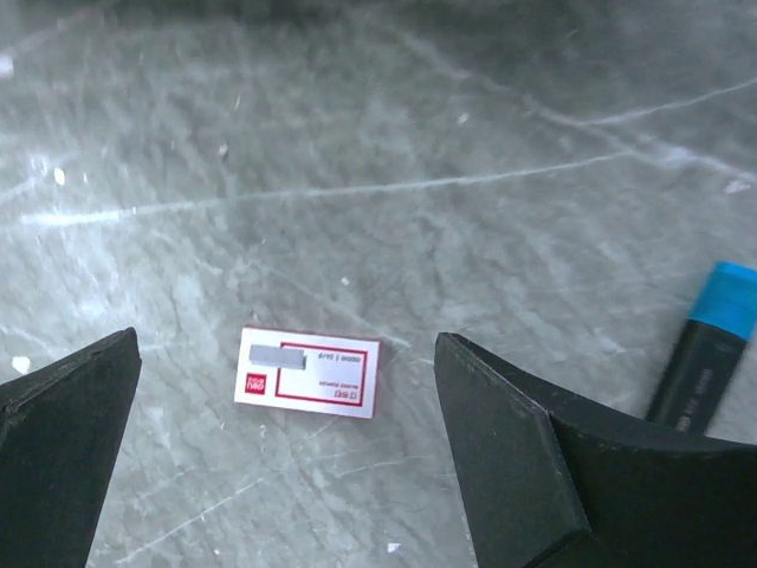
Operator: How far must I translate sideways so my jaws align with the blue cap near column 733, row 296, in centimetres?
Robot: right by 20.7
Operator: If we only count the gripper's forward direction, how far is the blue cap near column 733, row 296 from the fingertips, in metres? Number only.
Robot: 0.068
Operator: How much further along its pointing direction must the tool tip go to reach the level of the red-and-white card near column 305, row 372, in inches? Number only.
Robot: 1.8
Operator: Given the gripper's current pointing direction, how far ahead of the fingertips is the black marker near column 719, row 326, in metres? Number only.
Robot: 0.057
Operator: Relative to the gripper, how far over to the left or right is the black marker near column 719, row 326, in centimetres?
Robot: right by 19.9
